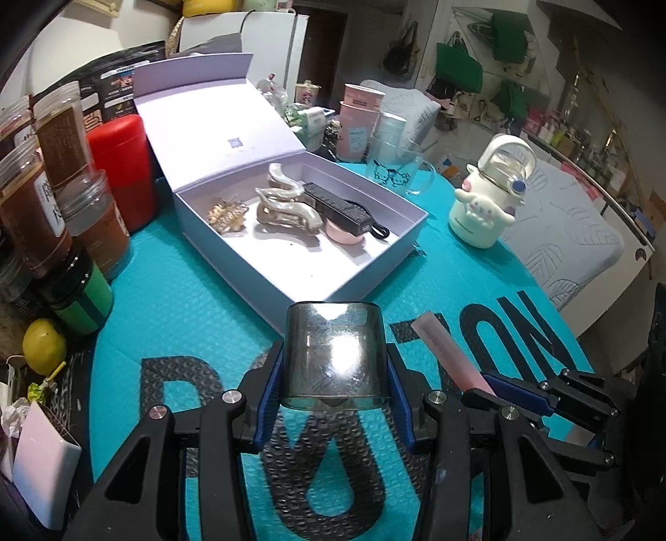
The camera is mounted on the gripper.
the gold hair clip at x=227, y=214 to the box lid at x=217, y=112 straight line ... 18.7 cm.
the spot at pixel x=195, y=321 to the white cartoon bottle at x=491, y=196 straight line ... 40.5 cm.
the spot at pixel x=325, y=337 to the spot at pixel x=150, y=135 straight line ... 34.6 cm.
the spot at pixel x=485, y=206 to the spot at pixel x=278, y=431 straight line ... 36.8 cm.
the spot at pixel x=360, y=126 to the spot at pixel x=298, y=158 straight line ... 19.5 cm.
camera depth of the white cartoon bottle at x=491, y=196 ... 30.5 cm.
the gold hair clip at x=227, y=214/the spot at pixel x=298, y=158 farther from lens ... The spot at pixel x=298, y=158.
viewer distance to the spot at pixel x=485, y=206 ... 30.7 cm.
